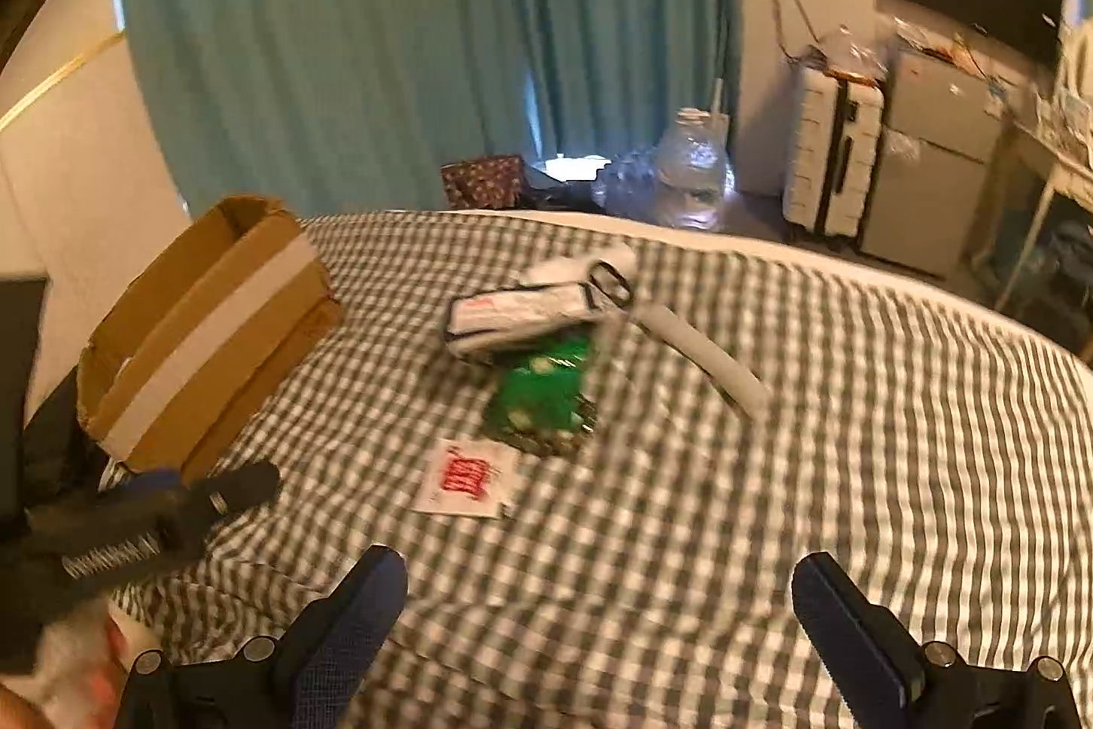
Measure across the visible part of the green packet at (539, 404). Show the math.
Real size ≈ 7.7 cm
Endpoints: (539, 340), (539, 454)
Size in pixels = 454 - 340 = 114 px
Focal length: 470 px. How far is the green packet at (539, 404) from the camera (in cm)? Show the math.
Distance = focal length * real size / size in pixels = 470 * 7.7 / 114 = 31.7 cm
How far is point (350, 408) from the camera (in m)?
0.352
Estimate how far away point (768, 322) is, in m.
0.336
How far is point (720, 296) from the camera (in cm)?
35.4
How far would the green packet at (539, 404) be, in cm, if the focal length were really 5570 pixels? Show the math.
Distance = focal length * real size / size in pixels = 5570 * 7.7 / 114 = 376.2 cm
